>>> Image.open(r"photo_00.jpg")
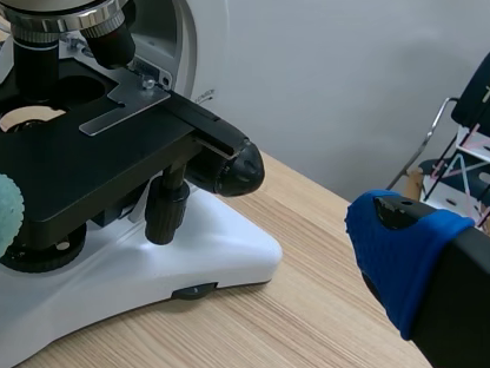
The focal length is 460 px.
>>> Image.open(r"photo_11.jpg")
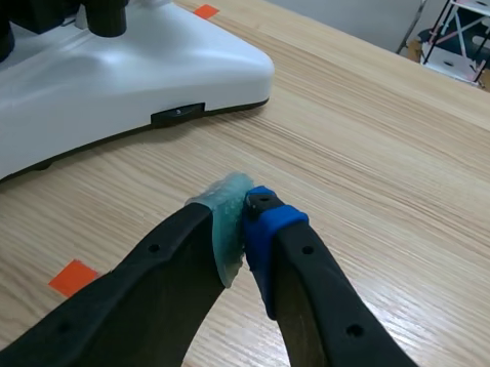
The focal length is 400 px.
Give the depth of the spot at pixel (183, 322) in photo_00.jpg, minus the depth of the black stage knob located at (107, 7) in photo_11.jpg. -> 6.0 inches
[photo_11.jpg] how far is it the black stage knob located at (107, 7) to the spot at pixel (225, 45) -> 4.3 inches
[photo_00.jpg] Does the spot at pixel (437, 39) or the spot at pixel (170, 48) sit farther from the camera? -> the spot at pixel (437, 39)
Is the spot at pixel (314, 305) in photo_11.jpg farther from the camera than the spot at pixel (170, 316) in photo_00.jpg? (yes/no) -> no
